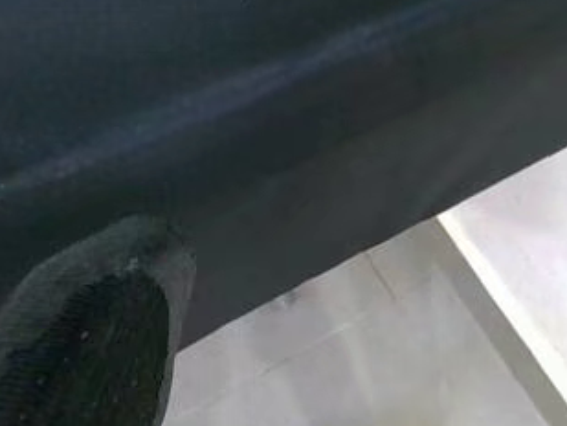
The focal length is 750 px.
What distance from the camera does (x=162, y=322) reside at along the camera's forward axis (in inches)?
3.51

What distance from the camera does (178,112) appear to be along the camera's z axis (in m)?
0.19

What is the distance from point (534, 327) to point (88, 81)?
0.70 m

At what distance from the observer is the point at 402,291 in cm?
90.2

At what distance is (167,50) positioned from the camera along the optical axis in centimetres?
19.5

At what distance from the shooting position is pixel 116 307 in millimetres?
80

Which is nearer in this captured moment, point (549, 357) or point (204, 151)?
point (204, 151)

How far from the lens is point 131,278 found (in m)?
0.08

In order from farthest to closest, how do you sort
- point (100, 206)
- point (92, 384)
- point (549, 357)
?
point (549, 357)
point (100, 206)
point (92, 384)

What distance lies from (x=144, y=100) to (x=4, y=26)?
40 millimetres

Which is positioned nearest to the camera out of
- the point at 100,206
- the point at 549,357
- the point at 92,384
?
the point at 92,384

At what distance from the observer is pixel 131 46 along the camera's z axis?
19.4 centimetres

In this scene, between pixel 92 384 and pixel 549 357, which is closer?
pixel 92 384

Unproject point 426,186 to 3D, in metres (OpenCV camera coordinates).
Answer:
(0.053, -0.010, 0.268)

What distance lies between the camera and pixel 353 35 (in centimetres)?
20.1

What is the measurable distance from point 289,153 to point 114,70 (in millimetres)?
52

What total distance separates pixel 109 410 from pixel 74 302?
0.037 feet

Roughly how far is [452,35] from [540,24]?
38 mm

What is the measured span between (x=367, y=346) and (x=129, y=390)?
2.668 ft

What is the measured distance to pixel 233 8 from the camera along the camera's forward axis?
202 millimetres

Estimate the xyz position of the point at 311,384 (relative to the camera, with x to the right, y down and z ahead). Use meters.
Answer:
(0.033, 0.189, 0.847)

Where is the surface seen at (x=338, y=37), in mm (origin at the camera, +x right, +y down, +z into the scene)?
(15, -48, 201)
